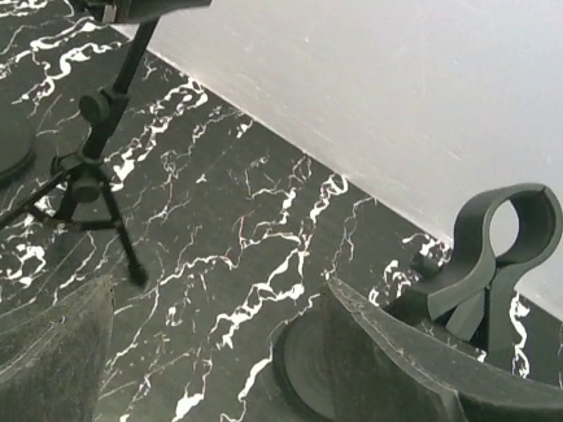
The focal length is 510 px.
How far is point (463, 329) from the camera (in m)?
0.284
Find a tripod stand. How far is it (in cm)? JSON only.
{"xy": [77, 169], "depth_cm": 41.2}
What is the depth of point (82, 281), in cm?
46.0
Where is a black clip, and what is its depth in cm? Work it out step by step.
Pixel: (466, 295)
Edges: (448, 330), (512, 186)
Span in the image = √((512 − 448)² + (330 − 186)²) = 158 px
Physical span ≈ 8.8 cm
Depth = focal length × physical span / span in the image = 510 × 8.8 / 158 = 28.4 cm
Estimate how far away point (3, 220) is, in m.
0.464
